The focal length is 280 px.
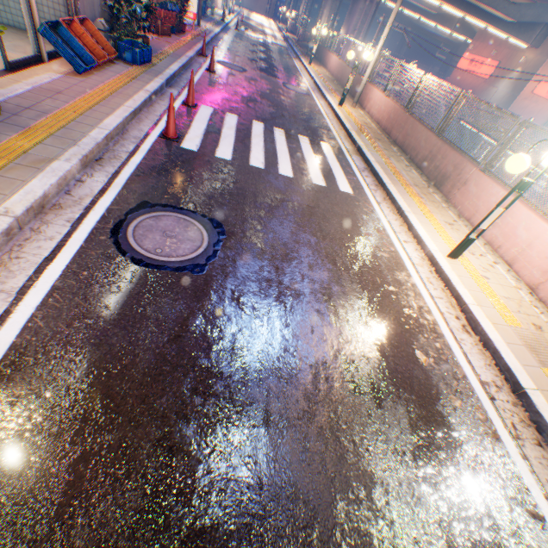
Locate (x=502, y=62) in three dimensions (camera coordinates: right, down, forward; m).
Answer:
(23.23, -21.51, 27.98)

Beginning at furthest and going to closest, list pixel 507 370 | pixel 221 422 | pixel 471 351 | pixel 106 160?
pixel 106 160, pixel 471 351, pixel 507 370, pixel 221 422

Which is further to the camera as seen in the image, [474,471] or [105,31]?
[105,31]

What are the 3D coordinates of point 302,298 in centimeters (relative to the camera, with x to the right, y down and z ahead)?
(39, 33, 375)

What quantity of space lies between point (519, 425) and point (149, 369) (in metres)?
4.29

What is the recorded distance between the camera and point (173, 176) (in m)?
4.93

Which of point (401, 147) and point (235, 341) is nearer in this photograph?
point (235, 341)

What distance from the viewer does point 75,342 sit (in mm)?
2512

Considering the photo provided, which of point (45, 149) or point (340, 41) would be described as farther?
point (340, 41)

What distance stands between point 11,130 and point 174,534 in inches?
218

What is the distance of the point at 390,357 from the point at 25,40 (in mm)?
10859

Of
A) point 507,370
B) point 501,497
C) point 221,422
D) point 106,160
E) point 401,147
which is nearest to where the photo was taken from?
point 221,422

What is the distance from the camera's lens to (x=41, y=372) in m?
2.27

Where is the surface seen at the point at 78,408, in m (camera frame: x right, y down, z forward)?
(-1.54, 1.06, 2.18)

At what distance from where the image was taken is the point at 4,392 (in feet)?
6.93

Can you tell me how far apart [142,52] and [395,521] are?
11328mm

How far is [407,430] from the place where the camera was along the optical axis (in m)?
2.87

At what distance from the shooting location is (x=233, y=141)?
6.83m

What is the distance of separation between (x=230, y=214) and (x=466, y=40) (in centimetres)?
5005

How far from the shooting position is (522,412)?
3.46 metres

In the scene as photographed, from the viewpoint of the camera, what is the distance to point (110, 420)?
2188mm

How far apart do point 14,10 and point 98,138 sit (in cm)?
619

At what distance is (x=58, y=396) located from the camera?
7.20ft
